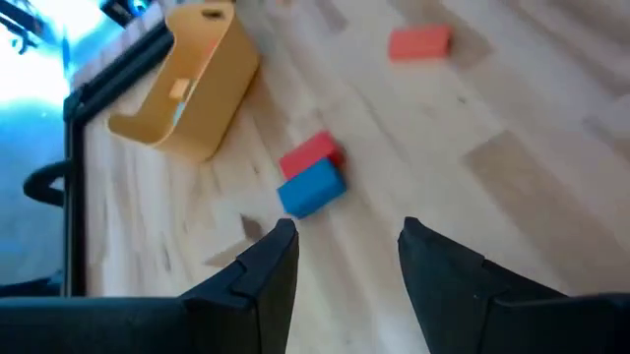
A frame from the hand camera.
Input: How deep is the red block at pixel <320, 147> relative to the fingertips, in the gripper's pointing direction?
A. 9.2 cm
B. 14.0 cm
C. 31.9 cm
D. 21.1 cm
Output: D
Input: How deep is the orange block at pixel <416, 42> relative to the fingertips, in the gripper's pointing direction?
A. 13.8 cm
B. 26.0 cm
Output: B
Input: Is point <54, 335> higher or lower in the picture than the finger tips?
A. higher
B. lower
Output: B
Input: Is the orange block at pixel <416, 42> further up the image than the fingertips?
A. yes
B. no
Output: A
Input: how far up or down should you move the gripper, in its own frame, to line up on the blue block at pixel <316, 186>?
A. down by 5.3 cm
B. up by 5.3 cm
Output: A
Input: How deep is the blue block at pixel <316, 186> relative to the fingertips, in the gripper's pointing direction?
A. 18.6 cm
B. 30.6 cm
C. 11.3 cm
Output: A
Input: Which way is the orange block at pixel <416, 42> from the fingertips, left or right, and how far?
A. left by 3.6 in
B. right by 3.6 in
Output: B
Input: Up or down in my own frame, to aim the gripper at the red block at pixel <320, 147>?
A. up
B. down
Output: B
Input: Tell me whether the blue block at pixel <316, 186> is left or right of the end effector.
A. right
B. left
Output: B
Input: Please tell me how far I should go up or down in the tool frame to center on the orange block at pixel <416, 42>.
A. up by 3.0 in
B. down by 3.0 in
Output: A
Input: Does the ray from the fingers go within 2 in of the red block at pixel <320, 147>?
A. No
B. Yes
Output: B
